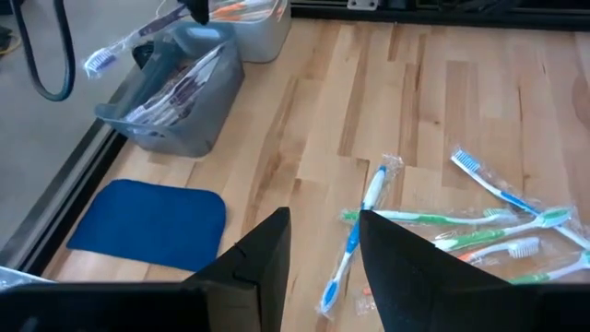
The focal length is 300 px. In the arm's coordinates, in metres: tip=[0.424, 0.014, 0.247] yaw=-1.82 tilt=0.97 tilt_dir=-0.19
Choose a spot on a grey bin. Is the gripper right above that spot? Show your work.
Grey bin: pixel (175, 92)
Going straight down, the gripper lands at: (329, 320)
Gap right in the picture ~ -0.199 m
Gap up in the picture ~ 0.288 m
Picture right, in the arm's axes = (cos(yaw), sin(yaw)) = (cos(-1.82), sin(-1.82)) = (-0.247, -0.969)
Picture up, in the arm's axes = (-sin(yaw), cos(yaw)) = (0.969, -0.247)
Move = gap right * picture right + gap up * picture up = -0.199 * (-0.247, -0.969) + 0.288 * (0.969, -0.247) = (0.328, 0.122) m
New position = tip + move = (0.424, 0.014) + (0.328, 0.122) = (0.752, 0.136) m
Distance to move = sqrt(0.328**2 + 0.122**2) = 0.350 m
Lined up (within 0.02 m)? 0.350 >= 0.02, so no
